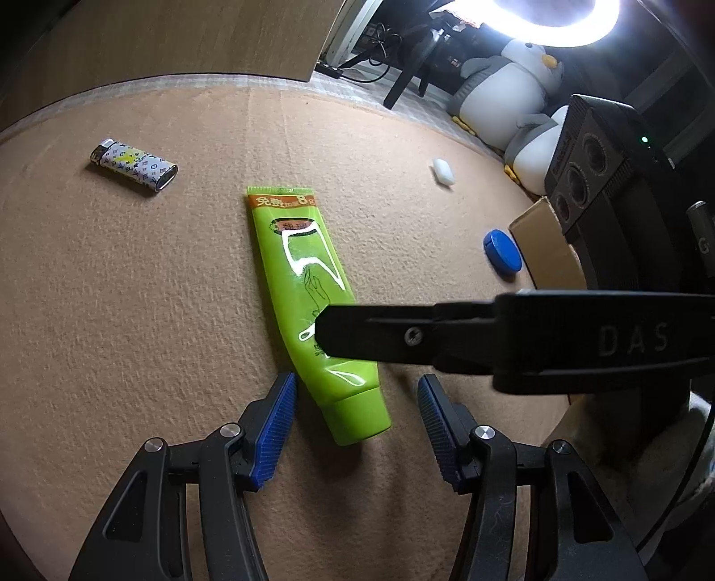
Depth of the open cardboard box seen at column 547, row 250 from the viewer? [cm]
About 25.3 centimeters.
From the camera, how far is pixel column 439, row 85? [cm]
About 43.1 centimeters.
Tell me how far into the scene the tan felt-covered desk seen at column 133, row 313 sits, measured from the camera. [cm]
About 10.1 centimeters.
